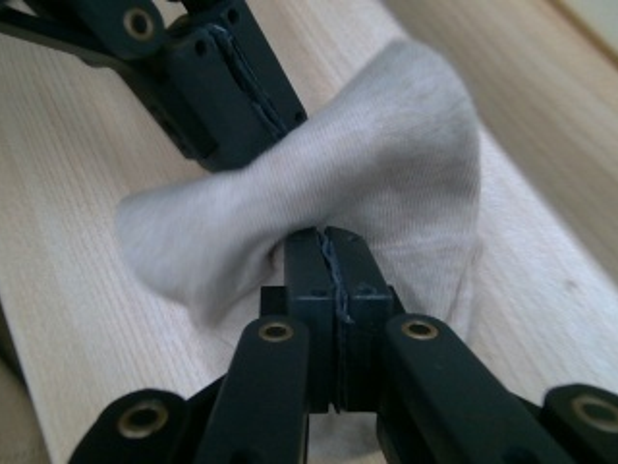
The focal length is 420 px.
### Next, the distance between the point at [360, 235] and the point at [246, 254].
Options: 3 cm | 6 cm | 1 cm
3 cm

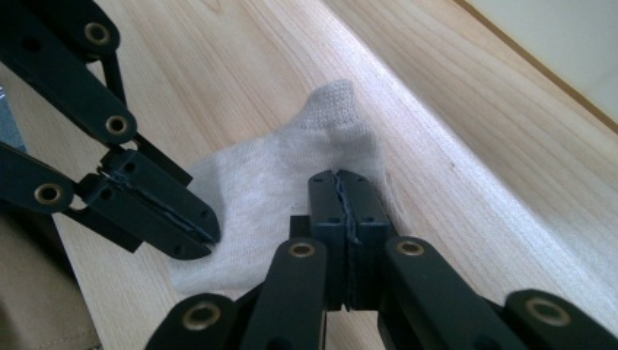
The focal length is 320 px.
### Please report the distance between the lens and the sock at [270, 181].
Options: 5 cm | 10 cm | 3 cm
10 cm

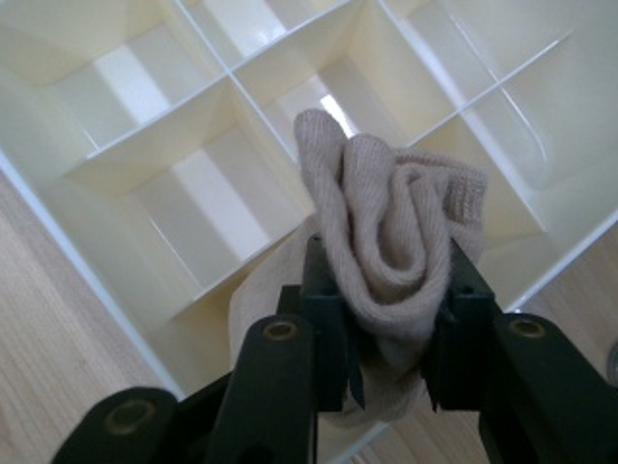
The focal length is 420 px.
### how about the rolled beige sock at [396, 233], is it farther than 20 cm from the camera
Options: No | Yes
No

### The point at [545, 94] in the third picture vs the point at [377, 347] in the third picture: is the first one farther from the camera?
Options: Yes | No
Yes

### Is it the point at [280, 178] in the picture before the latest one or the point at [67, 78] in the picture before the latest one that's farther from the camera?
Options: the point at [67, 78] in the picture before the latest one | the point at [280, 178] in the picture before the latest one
the point at [280, 178] in the picture before the latest one

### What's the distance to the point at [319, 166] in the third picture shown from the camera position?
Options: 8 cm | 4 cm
8 cm

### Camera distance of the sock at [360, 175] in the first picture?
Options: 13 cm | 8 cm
8 cm

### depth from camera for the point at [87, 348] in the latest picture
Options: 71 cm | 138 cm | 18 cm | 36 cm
18 cm

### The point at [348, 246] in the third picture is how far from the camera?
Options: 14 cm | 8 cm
8 cm

